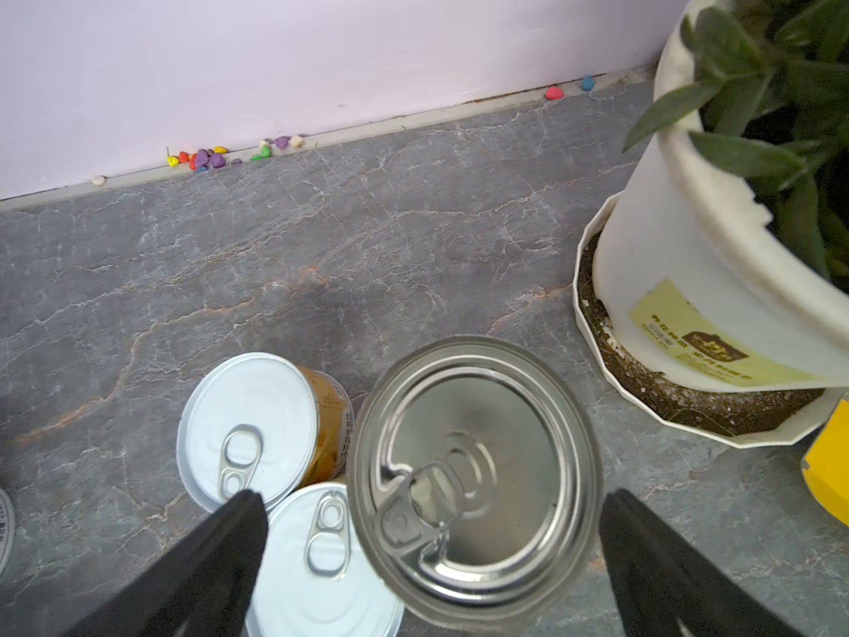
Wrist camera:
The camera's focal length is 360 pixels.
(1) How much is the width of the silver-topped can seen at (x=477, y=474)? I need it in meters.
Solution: Approximately 0.086 meters.
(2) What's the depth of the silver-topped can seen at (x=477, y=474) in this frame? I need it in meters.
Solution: Approximately 0.123 meters.
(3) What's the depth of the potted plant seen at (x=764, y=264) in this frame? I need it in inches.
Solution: Approximately 3.8 inches.
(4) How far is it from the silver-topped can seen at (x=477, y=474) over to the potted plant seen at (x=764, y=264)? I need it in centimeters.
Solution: Approximately 10.1 centimeters.
